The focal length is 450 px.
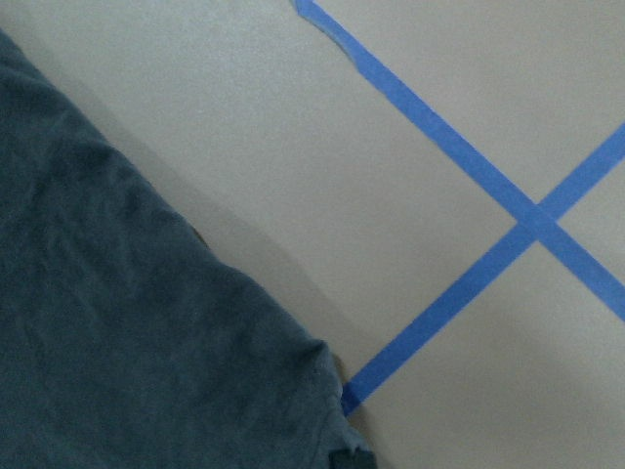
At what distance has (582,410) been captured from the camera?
175 mm

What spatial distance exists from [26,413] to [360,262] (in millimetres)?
168

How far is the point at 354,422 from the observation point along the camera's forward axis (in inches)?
7.47

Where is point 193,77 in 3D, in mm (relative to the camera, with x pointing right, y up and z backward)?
(-59, 76, -221)

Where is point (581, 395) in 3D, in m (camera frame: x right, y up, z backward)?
(0.105, -0.063, -0.176)

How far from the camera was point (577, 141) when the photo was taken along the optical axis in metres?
0.187

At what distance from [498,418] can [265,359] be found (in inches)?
3.81

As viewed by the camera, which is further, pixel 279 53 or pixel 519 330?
pixel 279 53

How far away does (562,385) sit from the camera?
0.178 metres

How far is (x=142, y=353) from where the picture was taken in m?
0.201

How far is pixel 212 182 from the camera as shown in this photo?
0.698 ft

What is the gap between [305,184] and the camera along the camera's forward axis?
0.205m

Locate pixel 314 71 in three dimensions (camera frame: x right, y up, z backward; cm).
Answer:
(0.1, 7.5, -21.0)

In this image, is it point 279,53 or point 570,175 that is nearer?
point 570,175

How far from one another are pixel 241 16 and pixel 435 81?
99 mm

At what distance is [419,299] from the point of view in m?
0.191

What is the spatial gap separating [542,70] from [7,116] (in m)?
0.250

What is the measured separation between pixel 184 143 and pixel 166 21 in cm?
6.5

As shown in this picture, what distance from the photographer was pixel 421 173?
0.645ft

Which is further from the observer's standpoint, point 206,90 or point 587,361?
point 206,90

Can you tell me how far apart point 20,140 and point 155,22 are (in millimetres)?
88
